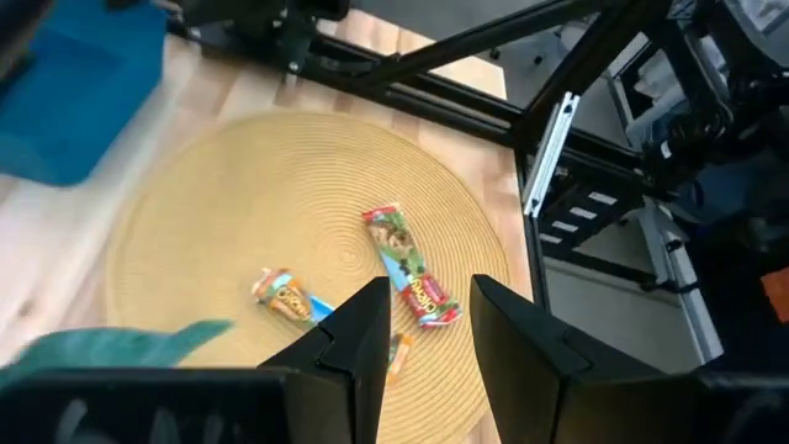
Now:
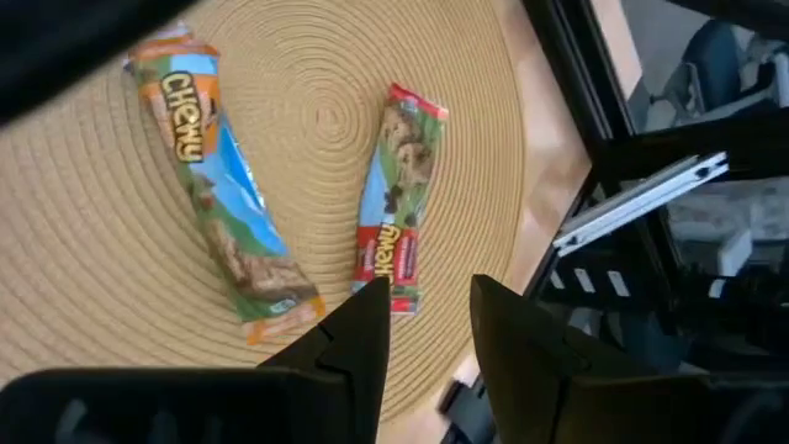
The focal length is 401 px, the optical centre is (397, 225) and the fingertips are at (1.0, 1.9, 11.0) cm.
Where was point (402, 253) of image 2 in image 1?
[429, 288]
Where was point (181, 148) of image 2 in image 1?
[301, 316]
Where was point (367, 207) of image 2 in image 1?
[396, 280]
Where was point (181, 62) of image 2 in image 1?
[278, 283]
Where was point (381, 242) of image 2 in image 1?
[415, 291]
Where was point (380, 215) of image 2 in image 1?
[404, 279]
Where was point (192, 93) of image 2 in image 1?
[290, 291]
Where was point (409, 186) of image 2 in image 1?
[407, 255]
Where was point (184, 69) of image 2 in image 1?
[281, 285]
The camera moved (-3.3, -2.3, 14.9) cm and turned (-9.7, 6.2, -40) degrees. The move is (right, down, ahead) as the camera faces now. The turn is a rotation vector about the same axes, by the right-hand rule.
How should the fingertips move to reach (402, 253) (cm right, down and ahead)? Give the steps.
In image 1: (429, 288)
Lens distortion: small
Without the rotation = (429, 288) rotated by (9.7, -6.2, 40) degrees = (364, 216)
Disparity in x = 364 - 402 = -38 px
Pixels from centre = 364 - 397 = -33 px
Depth = (focal length * move right - pixels from centre * move ahead) / disparity = (401 * (-3.3) - (-33) * 14.9) / (-38) = (-1323.3 - (-491.7)) / (-38) = -831.6 / (-38) = 21.9 cm
Right of the camera = (x - centre x) * depth / focal length = (402 - 397) * 21.9 / 401 = 0.3 cm
Down from the camera = (y - centre y) * depth / focal length = (253 - 225) * 21.9 / 401 = 1.5 cm
Offset = (right, down, depth) - fingertips = (0.3, 1.5, 21.9) - (1.0, 1.9, 11.0) = (-0.7, -0.4, 10.9) cm
Between the fingers? no
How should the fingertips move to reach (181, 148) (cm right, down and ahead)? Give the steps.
In image 1: (301, 316)
Lens distortion: small
Without the rotation = (301, 316) rotated by (9.7, -6.2, 40) degrees = (243, 154)
Disparity in x = 243 - 181 = 62 px
Pixels from centre = 243 - 397 = -154 px
Depth = (focal length * move right - pixels from centre * move ahead) / disparity = (401 * (-3.3) - (-154) * 14.9) / 62 = (-1323.3 - (-2294.6)) / 62 = 971.3 / 62 = 15.7 cm
Right of the camera = (x - centre x) * depth / focal length = (181 - 397) * 15.7 / 401 = -8.5 cm
Down from the camera = (y - centre y) * depth / focal length = (148 - 225) * 15.7 / 401 = -3.0 cm
Offset = (right, down, depth) - fingertips = (-8.5, -3.0, 15.7) - (1.0, 1.9, 11.0) = (-9.5, -4.9, 4.7) cm
Between the fingers? no
